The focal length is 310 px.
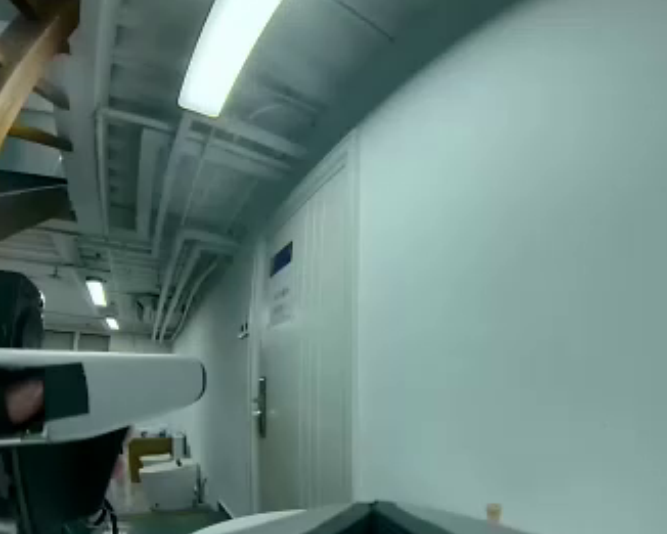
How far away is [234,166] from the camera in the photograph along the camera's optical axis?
137.1 centimetres

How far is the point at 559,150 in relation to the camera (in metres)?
0.443

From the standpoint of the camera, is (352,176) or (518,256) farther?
(352,176)

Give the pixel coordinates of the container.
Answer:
(492, 508)

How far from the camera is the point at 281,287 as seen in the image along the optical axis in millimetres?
1161

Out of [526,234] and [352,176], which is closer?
[526,234]

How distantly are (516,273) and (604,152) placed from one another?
0.241 m

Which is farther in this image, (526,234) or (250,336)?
(250,336)

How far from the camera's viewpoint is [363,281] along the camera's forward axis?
793mm

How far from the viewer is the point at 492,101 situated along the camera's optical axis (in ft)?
1.932

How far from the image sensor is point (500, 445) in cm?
39.7

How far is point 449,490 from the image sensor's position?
43.6cm

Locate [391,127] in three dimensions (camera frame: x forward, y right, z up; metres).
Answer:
(0.858, 0.153, 0.393)

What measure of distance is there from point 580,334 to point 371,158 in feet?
2.365

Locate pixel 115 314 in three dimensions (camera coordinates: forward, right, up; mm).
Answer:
(2371, -1834, -306)

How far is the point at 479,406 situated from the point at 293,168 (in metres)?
1.187

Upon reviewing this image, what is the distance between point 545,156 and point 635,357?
0.357 meters

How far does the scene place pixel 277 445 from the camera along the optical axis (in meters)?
0.961
